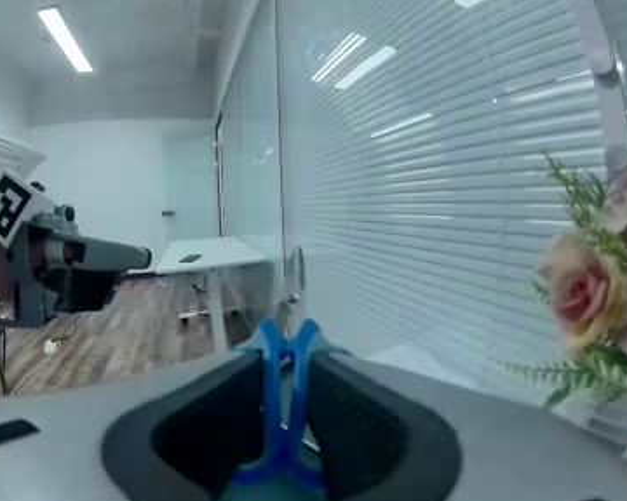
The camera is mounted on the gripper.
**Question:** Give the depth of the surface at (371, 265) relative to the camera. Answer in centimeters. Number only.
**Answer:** 66.0

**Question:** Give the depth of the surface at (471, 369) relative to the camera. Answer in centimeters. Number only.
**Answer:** 42.2

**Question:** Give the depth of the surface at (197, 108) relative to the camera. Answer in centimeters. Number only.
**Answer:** 354.2

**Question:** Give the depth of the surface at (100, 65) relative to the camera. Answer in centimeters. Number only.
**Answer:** 256.6

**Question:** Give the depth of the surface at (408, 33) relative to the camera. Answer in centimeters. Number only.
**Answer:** 42.4

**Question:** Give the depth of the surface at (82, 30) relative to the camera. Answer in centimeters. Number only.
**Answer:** 179.6

